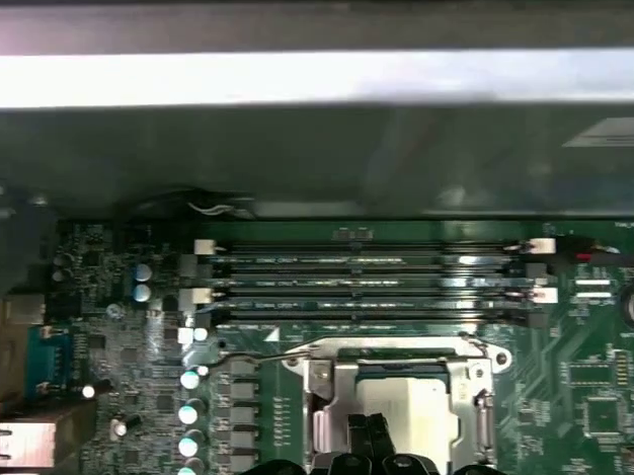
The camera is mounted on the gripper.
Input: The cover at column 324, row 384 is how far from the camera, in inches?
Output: 6.8in.
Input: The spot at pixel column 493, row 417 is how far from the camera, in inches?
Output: 6.8in.
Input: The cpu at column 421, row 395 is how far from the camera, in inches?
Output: 6.7in.
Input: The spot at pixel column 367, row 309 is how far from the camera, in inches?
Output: 7.1in.
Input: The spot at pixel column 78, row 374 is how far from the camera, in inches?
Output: 7.1in.
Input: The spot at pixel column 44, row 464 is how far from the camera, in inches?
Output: 5.9in.
